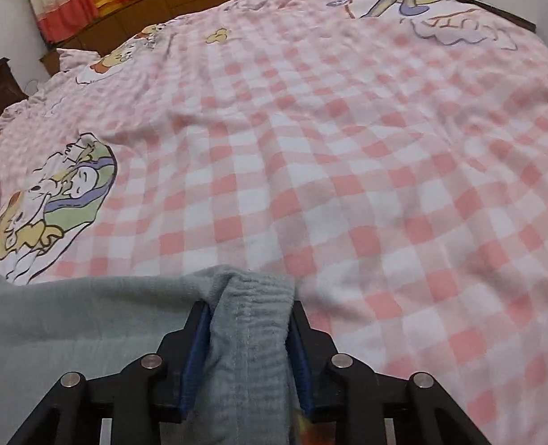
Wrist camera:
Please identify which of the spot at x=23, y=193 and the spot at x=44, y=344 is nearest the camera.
The spot at x=44, y=344.

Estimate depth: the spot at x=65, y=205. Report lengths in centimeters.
~22.0 centimetres.

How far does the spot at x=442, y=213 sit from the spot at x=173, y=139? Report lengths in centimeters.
~22.8 centimetres.

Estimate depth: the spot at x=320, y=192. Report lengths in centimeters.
~14.8 centimetres.

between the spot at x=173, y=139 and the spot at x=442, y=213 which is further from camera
The spot at x=173, y=139.

